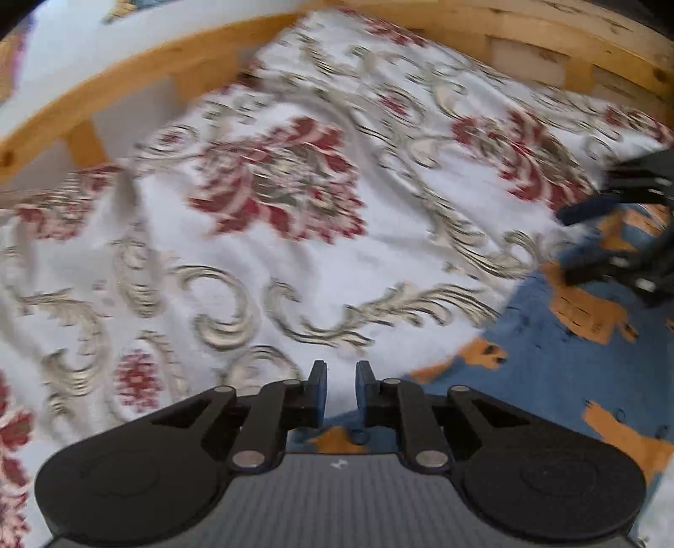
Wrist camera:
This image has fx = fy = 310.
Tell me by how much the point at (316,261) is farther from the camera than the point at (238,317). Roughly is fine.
roughly 35mm
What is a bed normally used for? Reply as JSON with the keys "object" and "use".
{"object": "bed", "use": "sleeping or resting on"}
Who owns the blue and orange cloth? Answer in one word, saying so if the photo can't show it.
Unknown
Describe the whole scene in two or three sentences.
A black gripper is held over rumpled fabric, most of it white with dark red floral motifs and beige-grey scrolls. A blue cloth with orange shapes lies at the lower right, with part of another dark gripper-like device at the right edge. A wooden frame with rails runs along the top, in front of a pale background at the upper left.
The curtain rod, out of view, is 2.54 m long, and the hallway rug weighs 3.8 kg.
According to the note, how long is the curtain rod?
The curtain rod is 2.54 m long.
